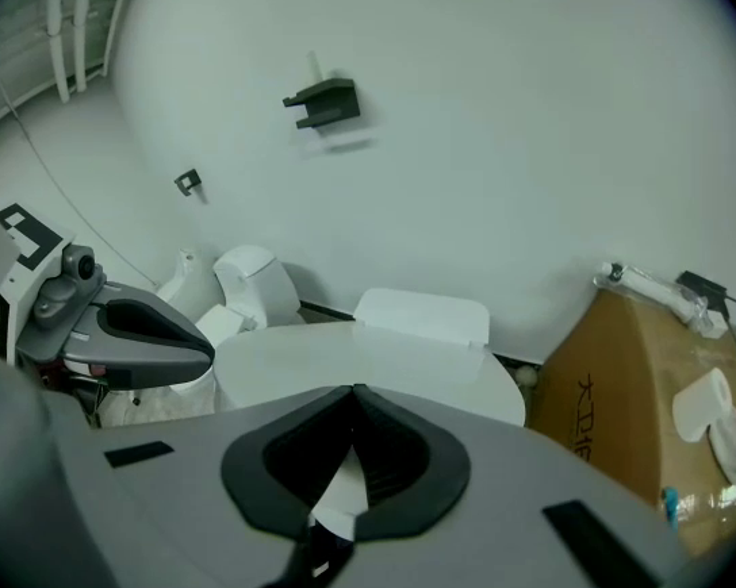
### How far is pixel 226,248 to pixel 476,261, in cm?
165.8 cm.

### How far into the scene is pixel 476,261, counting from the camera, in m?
0.595 m.

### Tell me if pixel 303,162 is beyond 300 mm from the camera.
Yes.

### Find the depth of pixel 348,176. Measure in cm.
57.5 cm.

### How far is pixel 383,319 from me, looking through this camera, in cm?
60.3 cm.

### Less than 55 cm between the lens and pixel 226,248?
No.

